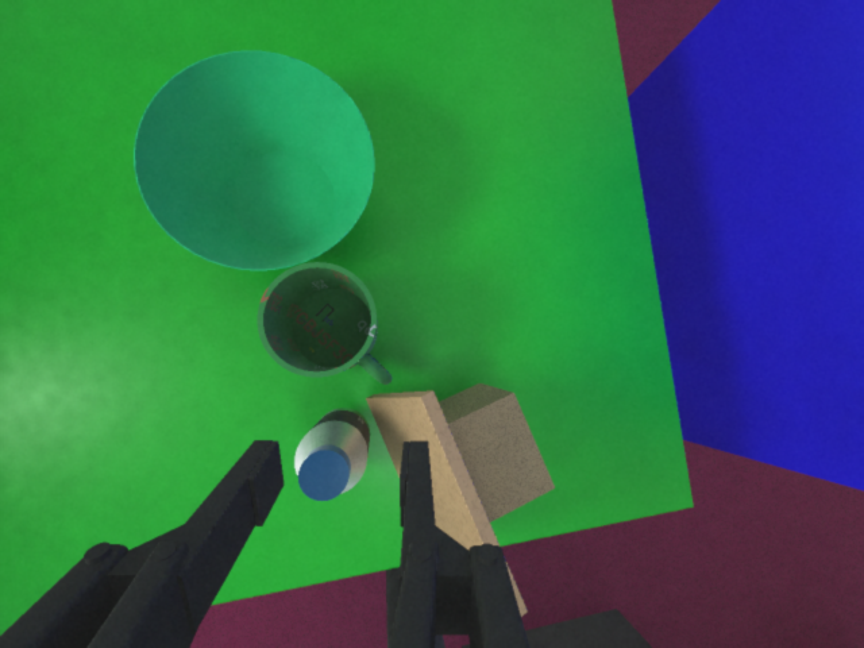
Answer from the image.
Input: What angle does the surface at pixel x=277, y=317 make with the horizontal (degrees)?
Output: about 90°
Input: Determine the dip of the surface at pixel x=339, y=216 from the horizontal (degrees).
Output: about 59°
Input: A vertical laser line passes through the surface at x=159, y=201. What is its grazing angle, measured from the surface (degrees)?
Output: about 22°
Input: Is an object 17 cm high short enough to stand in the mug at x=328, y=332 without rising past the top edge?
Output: no
